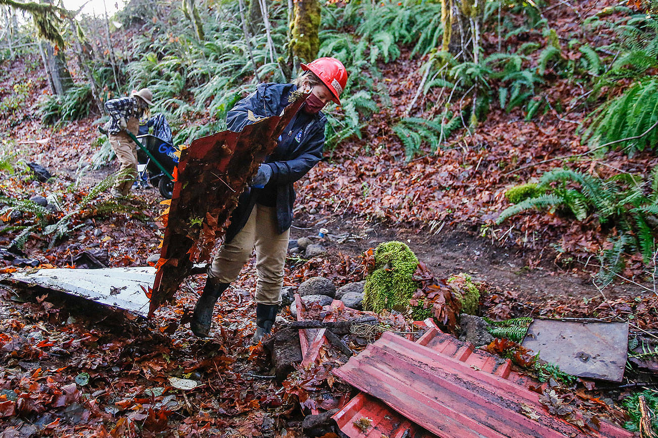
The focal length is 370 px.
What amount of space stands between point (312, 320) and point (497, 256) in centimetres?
354

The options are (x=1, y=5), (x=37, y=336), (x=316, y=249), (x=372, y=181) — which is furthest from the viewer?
(x=1, y=5)

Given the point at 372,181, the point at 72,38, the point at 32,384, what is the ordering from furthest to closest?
the point at 72,38 → the point at 372,181 → the point at 32,384

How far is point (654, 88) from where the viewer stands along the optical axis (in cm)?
577

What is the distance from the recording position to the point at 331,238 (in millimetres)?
6652

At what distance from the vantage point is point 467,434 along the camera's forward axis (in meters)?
1.95

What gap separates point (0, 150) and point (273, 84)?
1133 centimetres

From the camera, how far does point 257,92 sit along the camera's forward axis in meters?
3.10

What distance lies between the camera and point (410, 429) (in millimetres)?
2055

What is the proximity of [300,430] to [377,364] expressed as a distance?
66 cm

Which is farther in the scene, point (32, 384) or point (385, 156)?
point (385, 156)

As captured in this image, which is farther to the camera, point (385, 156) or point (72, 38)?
point (72, 38)

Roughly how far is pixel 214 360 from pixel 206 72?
36.6ft

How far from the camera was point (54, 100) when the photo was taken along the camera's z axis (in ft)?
47.9

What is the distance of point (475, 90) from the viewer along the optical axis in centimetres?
859

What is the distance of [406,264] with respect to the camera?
14.3ft

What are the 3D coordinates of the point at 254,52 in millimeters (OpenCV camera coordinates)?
(-2222, -5012, 11102)

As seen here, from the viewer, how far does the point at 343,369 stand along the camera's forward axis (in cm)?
246

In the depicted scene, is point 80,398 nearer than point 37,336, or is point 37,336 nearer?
point 80,398

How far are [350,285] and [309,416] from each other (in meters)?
2.76

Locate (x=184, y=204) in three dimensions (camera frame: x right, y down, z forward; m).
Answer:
(-0.96, -0.10, 2.46)

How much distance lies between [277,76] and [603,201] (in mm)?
7974

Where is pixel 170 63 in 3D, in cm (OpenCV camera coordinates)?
(-563, -552, 1315)
